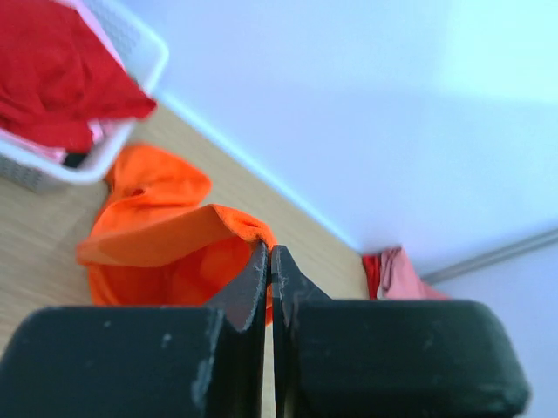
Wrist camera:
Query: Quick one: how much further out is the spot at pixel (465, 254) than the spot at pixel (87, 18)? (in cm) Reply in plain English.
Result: How much farther the spot at pixel (465, 254) is than the spot at pixel (87, 18) from the camera: 53.8 cm.
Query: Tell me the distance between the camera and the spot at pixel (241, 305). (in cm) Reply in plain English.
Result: Measured from the camera, the spot at pixel (241, 305) is 8.2 cm away.
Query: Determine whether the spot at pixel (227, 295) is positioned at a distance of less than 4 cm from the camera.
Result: No
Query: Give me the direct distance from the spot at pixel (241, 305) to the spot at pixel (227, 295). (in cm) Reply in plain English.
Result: A string stretched from the spot at pixel (241, 305) to the spot at pixel (227, 295) would measure 0.9 cm.
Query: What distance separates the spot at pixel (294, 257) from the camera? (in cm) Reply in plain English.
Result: Relative to the camera, the spot at pixel (294, 257) sits at a depth of 71.9 cm.
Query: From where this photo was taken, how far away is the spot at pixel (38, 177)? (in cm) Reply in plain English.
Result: Along the camera's viewing axis, the spot at pixel (38, 177) is 38.3 cm out.
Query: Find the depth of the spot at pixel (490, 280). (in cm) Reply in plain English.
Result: The camera sees the spot at pixel (490, 280) at a depth of 94.3 cm.
